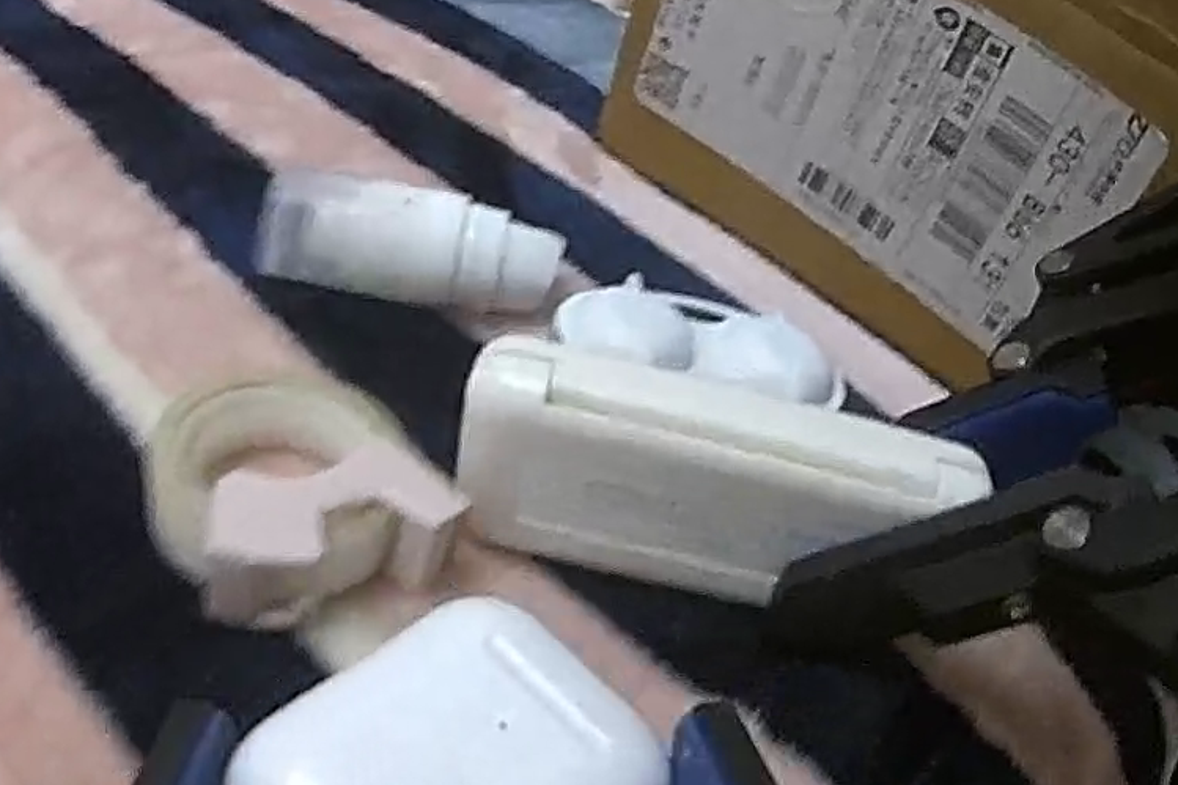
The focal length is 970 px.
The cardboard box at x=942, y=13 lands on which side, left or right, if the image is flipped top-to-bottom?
right
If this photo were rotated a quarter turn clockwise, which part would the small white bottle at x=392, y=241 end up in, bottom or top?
top
